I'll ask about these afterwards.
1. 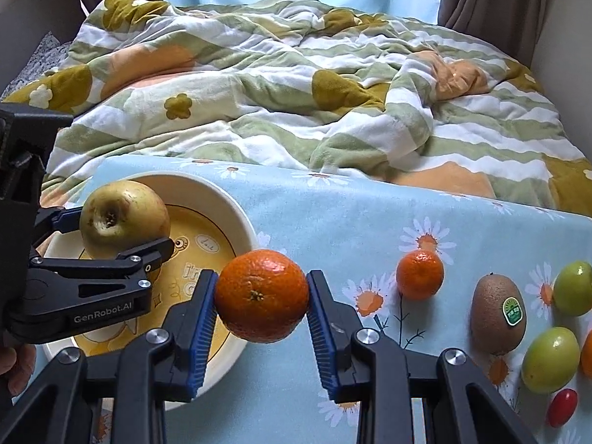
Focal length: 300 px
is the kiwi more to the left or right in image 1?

right

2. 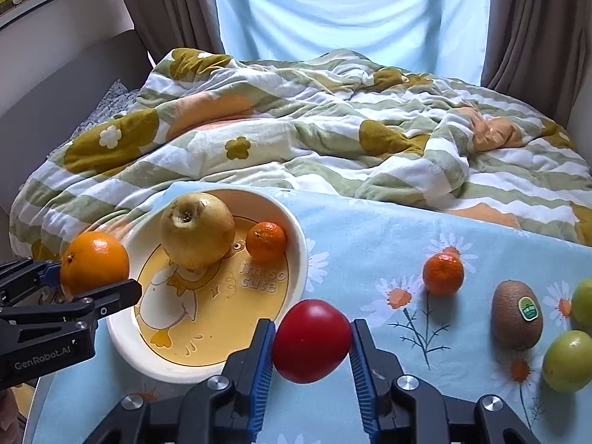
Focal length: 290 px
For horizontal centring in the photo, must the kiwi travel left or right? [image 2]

left

